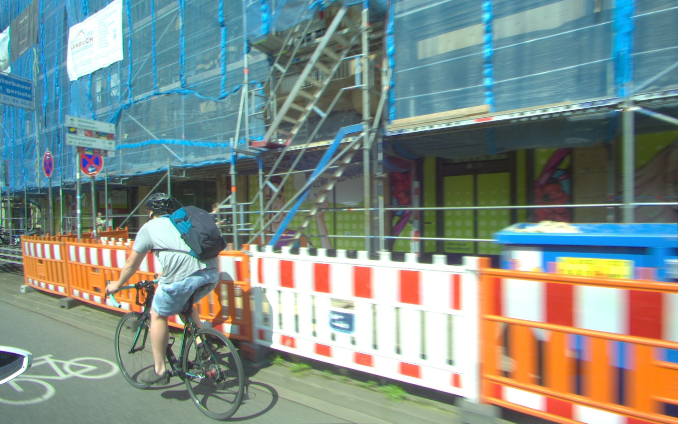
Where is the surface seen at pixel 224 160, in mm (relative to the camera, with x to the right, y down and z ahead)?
(-2674, -1299, 8055)

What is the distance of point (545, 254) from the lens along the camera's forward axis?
268cm

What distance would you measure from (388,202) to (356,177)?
1.12m

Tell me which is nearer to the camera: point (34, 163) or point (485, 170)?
point (485, 170)

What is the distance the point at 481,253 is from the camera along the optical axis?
25.4 feet

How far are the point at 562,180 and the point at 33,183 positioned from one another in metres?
18.3

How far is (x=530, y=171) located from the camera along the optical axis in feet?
21.9

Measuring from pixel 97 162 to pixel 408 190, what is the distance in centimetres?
685

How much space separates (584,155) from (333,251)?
568 centimetres

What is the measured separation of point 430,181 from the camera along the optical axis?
7976 mm

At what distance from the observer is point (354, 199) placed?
875 centimetres

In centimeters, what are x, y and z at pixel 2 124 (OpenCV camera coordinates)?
(-1584, -426, 1629)

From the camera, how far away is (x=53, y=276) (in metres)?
6.21

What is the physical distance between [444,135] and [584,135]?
181 centimetres

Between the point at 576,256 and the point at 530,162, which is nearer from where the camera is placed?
the point at 576,256

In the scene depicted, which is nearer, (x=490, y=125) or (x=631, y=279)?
(x=631, y=279)

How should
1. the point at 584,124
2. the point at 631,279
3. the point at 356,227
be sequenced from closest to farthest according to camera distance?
the point at 631,279, the point at 584,124, the point at 356,227

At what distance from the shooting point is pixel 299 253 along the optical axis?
965 centimetres

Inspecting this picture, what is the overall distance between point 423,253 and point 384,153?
9.42 feet

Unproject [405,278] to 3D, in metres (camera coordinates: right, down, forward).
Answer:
(1.42, 1.24, 7.40)

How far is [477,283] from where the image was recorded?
22.5 ft

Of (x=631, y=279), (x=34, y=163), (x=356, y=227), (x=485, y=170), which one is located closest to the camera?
(x=631, y=279)

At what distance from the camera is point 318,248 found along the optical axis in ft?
30.6
